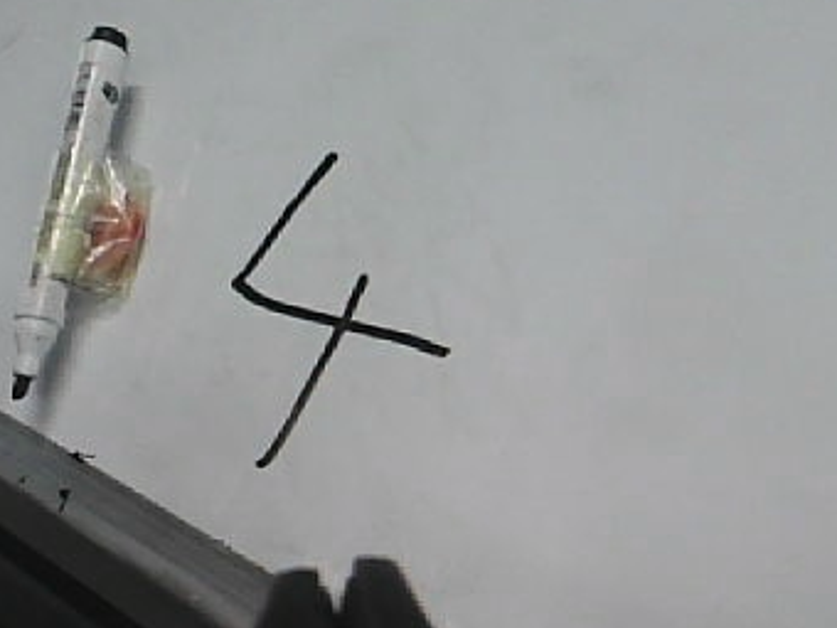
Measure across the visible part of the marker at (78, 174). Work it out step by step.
Real span: about 13.2 cm
Edge pixels: (21, 397), (116, 29)
Apparent span = sqrt((116 - 21)^2 + (397 - 29)^2) = 380 px
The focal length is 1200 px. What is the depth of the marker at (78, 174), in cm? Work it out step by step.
Distance = focal length * real span / apparent span = 1200 * 13.2 / 380 = 41.7 cm
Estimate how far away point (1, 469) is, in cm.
38.9
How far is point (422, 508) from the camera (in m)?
0.307
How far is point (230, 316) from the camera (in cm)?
36.7
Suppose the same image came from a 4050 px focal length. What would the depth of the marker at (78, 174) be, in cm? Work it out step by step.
Distance = focal length * real span / apparent span = 4050 * 13.2 / 380 = 140.7 cm
